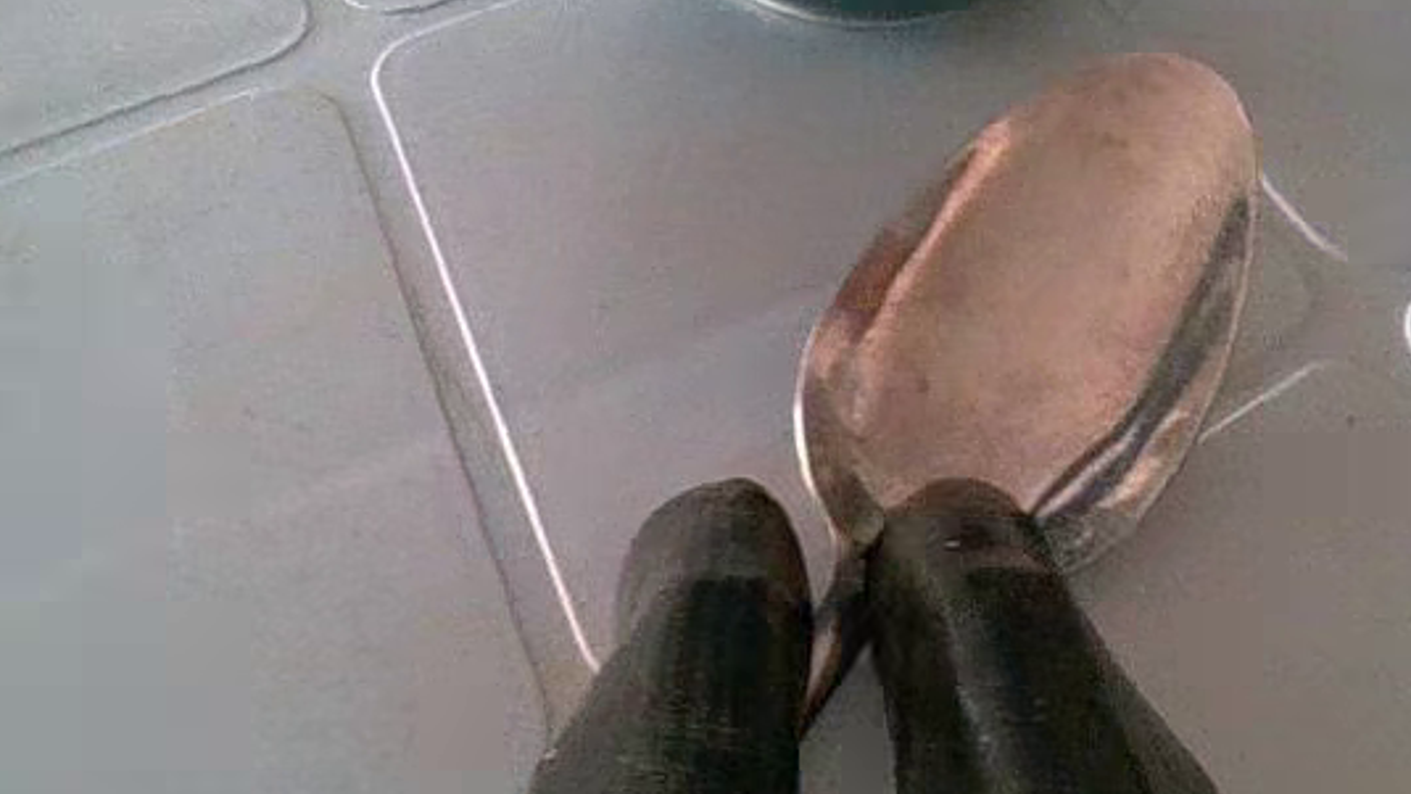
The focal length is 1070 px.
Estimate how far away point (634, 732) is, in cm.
6.8
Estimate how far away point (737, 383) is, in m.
0.12
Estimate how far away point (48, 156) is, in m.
0.13
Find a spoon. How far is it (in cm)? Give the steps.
Location: (1029, 336)
Edge pixels: (862, 256), (1135, 521)
Apparent span = sqrt((1135 - 862)^2 + (521 - 256)^2) = 380 px
Actual span ≈ 4.1 cm
Depth = focal length * actual span / apparent span = 1070 * 4.1 / 380 = 11.5 cm
